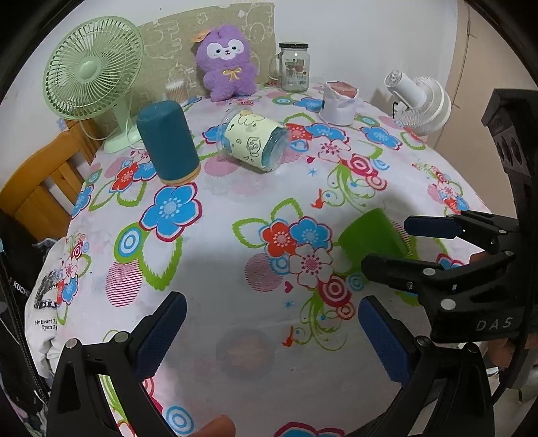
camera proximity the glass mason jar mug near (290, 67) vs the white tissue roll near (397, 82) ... the glass mason jar mug
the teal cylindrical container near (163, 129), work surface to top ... 10.5 cm
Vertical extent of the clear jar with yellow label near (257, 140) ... 6.7 cm
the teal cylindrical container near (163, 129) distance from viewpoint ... 18.5 cm
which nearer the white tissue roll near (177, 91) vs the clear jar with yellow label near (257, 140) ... the clear jar with yellow label
